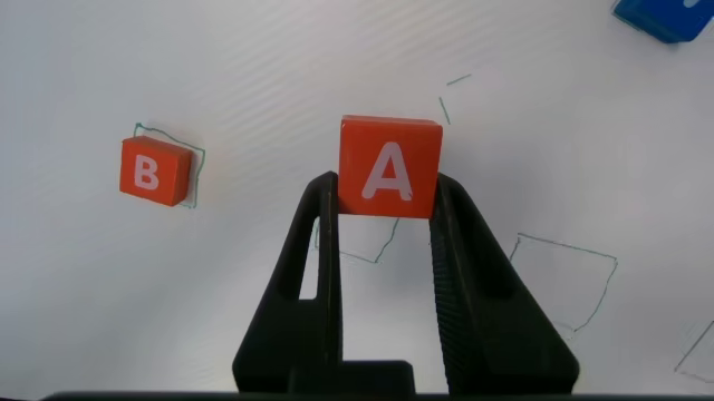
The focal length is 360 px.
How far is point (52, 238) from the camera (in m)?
0.221
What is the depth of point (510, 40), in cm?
16.6
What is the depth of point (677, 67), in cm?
16.4
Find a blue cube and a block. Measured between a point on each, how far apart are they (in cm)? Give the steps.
Blue cube: pixel (673, 20), depth ≈ 14.7 cm
Block: pixel (391, 146), depth ≈ 10.6 cm
Difference in the image plane ≈ 13.4 cm
Depth difference = 14.7 − 10.6 = 4.1 cm
Straight-line distance = √(difference in the image plane² + depth difference²) = √(13.4² + 4.1²) = 14.0 cm
